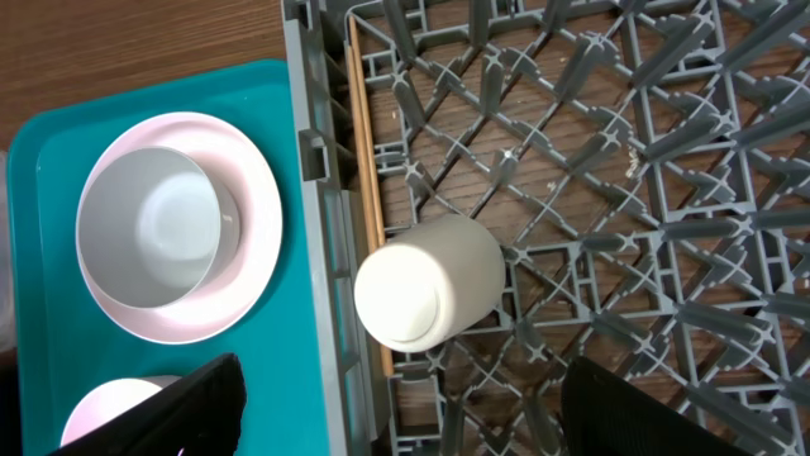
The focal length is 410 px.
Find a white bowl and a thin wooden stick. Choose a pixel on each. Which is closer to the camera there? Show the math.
White bowl: pixel (158, 214), depth ≈ 34.8 cm
Thin wooden stick: pixel (375, 229), depth ≈ 29.4 cm
Depths: 29.4 < 34.8
Closer: thin wooden stick
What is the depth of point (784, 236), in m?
0.26
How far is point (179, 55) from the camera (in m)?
0.36
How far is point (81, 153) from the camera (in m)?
0.37
